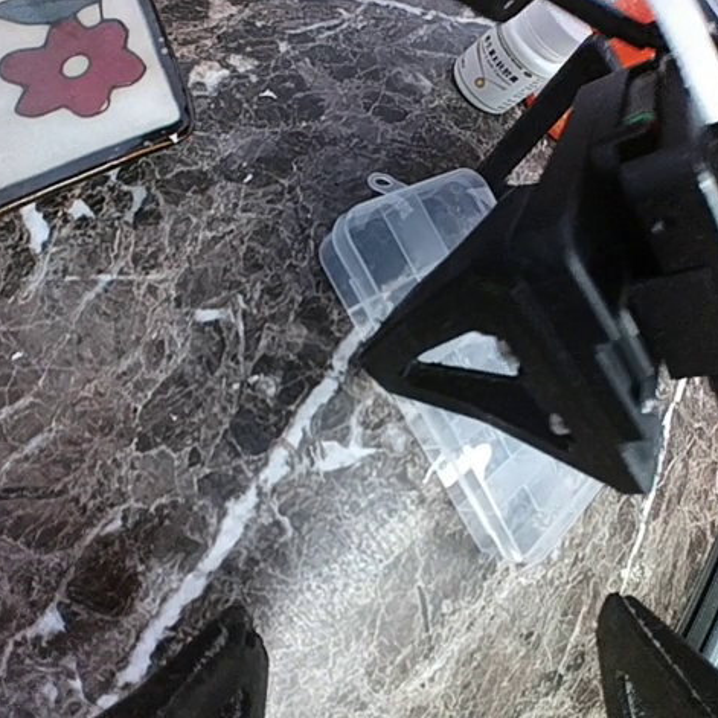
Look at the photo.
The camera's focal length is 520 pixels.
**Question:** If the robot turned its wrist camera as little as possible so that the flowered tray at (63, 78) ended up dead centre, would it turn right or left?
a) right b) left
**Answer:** b)

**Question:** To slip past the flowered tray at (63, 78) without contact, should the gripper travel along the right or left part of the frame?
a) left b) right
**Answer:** b)

